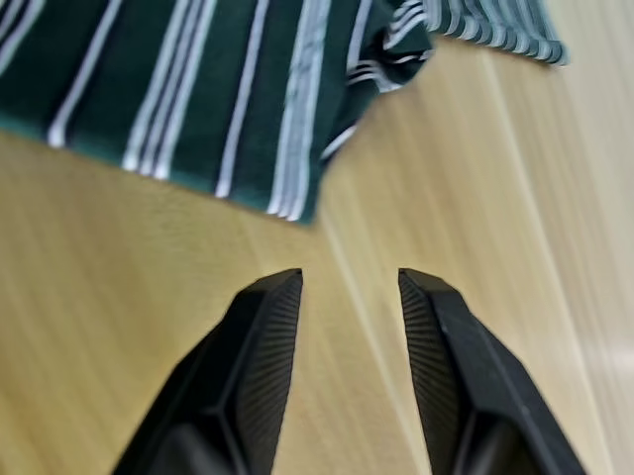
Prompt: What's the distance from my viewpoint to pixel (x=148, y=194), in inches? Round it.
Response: 4 inches

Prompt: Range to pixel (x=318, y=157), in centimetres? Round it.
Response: 13 centimetres

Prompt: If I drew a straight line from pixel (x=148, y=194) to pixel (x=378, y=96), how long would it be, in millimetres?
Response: 114 millimetres

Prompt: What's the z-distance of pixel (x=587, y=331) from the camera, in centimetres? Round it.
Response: 20 centimetres

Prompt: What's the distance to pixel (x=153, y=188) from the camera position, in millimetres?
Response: 111 millimetres

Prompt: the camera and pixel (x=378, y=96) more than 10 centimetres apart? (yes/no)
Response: yes

